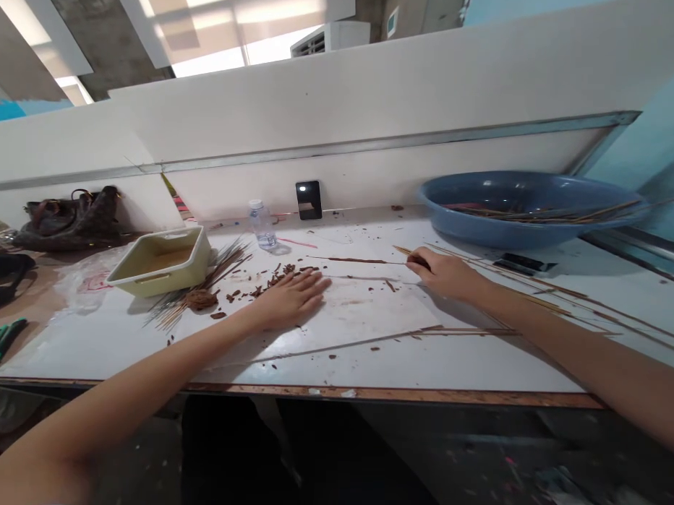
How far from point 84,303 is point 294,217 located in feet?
2.243

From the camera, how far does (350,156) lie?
2.216ft

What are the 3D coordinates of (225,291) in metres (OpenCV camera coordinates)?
(-0.251, 0.116, 0.465)

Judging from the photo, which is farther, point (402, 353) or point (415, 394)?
point (402, 353)

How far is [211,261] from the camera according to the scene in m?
0.569

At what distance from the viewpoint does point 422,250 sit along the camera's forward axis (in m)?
0.453

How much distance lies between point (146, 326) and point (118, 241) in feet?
1.960

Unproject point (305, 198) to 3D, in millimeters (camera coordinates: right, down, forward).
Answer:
(-106, -242, 743)

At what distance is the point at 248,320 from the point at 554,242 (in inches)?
27.62

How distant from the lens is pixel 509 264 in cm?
56.5

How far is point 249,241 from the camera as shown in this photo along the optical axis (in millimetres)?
674

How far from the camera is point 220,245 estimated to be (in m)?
0.658

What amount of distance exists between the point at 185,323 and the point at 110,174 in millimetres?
696

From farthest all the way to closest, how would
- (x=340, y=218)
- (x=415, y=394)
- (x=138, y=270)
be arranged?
1. (x=340, y=218)
2. (x=138, y=270)
3. (x=415, y=394)

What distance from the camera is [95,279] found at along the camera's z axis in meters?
0.490

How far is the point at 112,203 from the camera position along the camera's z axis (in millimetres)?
624

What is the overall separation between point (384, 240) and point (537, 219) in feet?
1.123

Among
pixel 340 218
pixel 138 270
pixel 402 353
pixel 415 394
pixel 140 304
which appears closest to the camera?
pixel 415 394

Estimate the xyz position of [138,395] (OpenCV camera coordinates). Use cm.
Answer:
(-22.4, 21.9, 21.4)

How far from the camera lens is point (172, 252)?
58.1 centimetres

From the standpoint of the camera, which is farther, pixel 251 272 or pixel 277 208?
pixel 277 208

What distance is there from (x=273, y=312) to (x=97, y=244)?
0.787 m

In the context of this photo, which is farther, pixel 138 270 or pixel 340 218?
pixel 340 218
